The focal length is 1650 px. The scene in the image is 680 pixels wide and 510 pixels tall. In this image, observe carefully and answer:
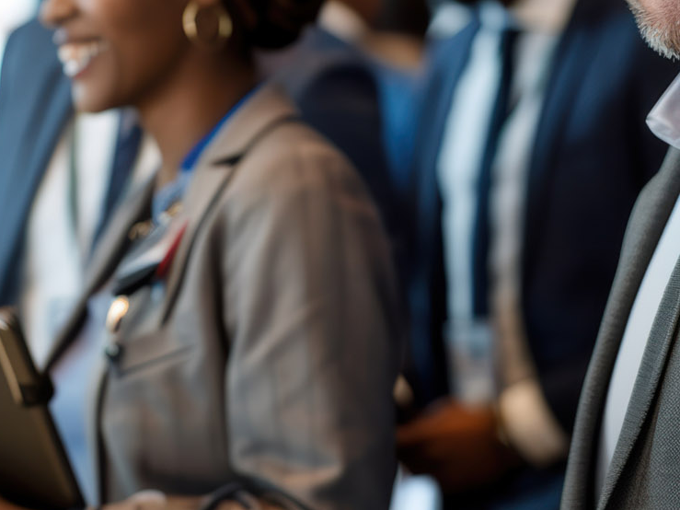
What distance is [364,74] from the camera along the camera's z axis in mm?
2778

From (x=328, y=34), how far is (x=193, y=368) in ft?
4.15

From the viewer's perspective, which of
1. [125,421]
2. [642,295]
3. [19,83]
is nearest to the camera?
[642,295]

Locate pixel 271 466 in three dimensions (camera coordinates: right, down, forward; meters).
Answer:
(-0.07, 0.21, 1.64)

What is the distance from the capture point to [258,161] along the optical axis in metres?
1.73

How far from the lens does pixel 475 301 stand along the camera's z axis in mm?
2897

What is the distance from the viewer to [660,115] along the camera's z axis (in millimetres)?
1369

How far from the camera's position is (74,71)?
6.29ft

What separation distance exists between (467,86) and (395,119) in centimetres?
103

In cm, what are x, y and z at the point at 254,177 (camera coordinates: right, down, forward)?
(-9, -8, 172)

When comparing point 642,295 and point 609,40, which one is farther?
point 609,40

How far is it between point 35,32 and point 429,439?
93cm

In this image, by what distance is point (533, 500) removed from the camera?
2.64 m

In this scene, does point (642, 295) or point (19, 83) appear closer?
point (642, 295)

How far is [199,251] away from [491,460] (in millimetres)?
980

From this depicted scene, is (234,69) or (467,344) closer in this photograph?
(234,69)

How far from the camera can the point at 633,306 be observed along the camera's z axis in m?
1.33

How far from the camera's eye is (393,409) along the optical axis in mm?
1762

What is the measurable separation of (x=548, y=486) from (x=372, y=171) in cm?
58

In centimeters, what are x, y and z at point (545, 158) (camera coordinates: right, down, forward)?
(34, -16, 269)

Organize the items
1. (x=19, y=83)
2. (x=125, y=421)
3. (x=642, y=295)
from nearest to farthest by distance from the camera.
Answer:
(x=642, y=295) < (x=125, y=421) < (x=19, y=83)

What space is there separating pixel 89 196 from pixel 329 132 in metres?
0.44

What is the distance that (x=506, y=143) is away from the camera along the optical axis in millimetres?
2857
